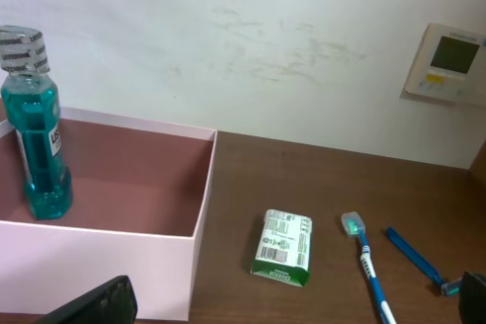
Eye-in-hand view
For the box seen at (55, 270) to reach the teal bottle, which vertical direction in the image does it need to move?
up

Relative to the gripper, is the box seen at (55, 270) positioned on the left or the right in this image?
left

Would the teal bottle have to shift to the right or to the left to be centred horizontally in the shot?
right

